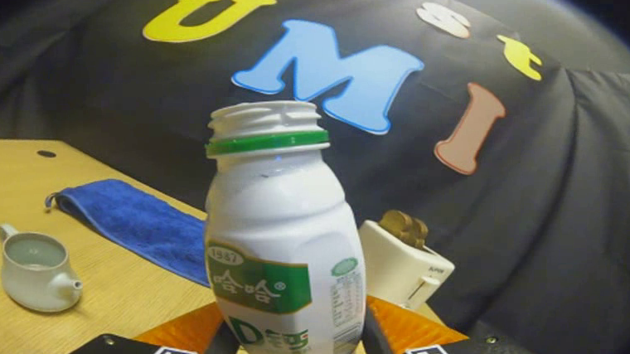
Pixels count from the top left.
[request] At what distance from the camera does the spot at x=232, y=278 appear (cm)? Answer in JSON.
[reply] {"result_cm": 7.4}
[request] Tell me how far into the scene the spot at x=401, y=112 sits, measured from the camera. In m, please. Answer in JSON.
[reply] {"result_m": 0.508}
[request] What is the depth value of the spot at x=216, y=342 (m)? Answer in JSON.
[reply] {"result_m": 0.075}
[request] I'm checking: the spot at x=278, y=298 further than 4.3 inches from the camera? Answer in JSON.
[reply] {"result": false}
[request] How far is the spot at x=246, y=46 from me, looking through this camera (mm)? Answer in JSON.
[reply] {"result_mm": 453}
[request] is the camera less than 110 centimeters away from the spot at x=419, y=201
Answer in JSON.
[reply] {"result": true}
